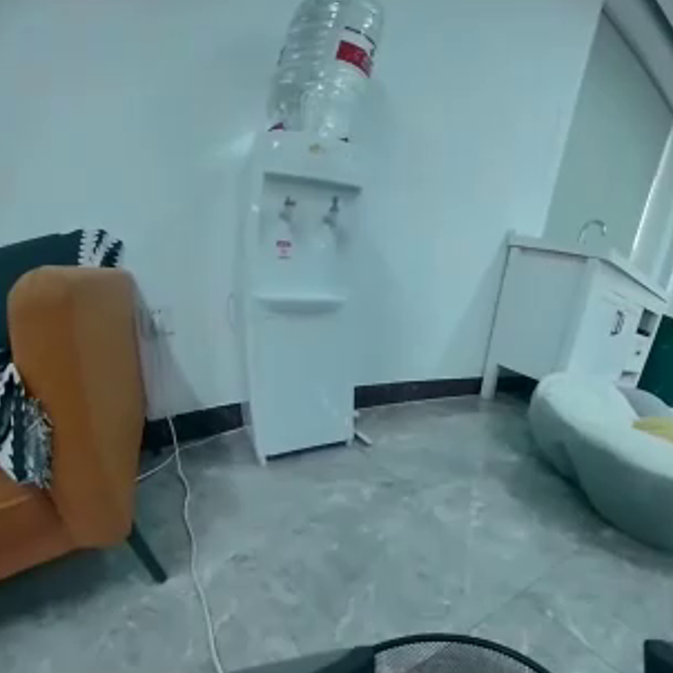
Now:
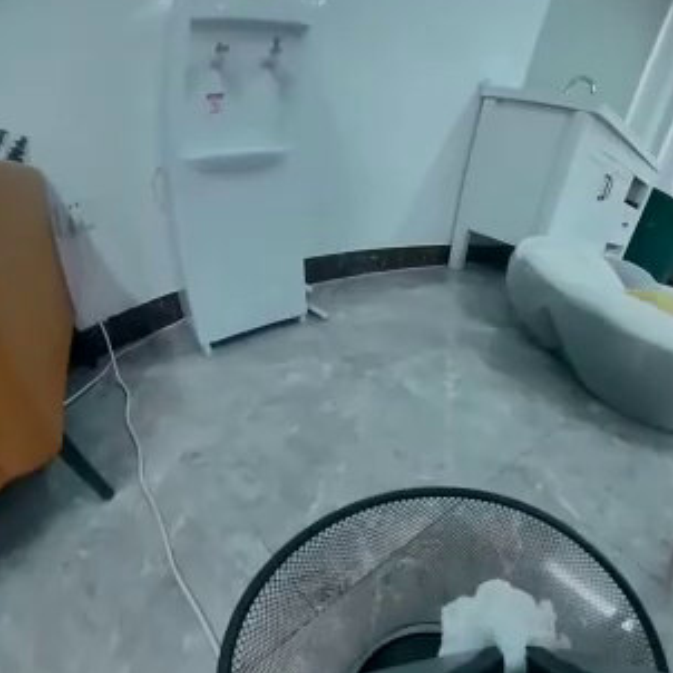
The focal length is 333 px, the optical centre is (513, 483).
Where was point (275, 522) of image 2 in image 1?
[309, 630]
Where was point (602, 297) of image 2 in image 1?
[612, 433]
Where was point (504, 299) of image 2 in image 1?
[527, 431]
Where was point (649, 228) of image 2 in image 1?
[663, 350]
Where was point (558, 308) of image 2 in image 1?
[572, 444]
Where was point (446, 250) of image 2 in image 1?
[479, 382]
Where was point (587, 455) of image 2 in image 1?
[597, 582]
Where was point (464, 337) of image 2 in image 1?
[490, 466]
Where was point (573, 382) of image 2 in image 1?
[588, 509]
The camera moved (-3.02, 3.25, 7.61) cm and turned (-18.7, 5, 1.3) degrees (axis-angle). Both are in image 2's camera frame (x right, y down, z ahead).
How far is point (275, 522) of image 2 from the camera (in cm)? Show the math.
Same point in image 1: (309, 630)
Lens distortion: too large to triangulate
Estimated depth: about 42.4 cm
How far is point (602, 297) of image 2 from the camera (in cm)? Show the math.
Same point in image 1: (612, 433)
Lens distortion: too large to triangulate
Estimated depth: about 74.5 cm
